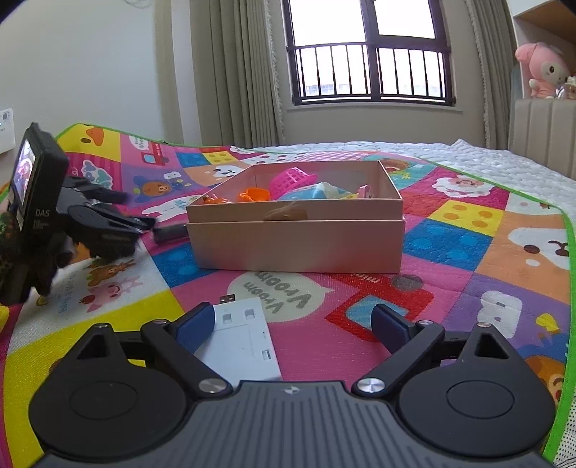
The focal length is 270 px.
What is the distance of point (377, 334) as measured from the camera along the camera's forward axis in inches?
5.03

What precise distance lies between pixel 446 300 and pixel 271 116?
2.068 metres

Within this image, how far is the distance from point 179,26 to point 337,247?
1.882 m

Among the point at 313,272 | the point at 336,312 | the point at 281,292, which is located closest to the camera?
the point at 336,312

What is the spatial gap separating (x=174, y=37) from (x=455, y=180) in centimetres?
174.1

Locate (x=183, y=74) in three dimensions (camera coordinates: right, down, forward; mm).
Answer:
(-696, -1077, 1358)

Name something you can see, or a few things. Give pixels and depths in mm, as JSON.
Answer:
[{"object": "white card", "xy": [241, 341], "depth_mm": 135}, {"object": "box", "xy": [295, 248], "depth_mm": 226}]

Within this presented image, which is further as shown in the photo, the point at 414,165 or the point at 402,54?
the point at 402,54

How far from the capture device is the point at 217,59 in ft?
5.878

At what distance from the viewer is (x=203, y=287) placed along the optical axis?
0.227 meters

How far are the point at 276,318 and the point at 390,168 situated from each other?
49.4cm

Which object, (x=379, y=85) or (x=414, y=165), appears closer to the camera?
(x=414, y=165)

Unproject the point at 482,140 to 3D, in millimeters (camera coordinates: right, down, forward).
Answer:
(1576, -855, 1690)

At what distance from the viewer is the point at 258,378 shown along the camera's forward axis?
111 mm

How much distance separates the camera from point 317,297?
19.8 centimetres

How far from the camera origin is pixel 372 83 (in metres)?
1.815

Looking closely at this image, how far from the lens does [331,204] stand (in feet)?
0.677

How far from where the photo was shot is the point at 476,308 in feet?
0.510
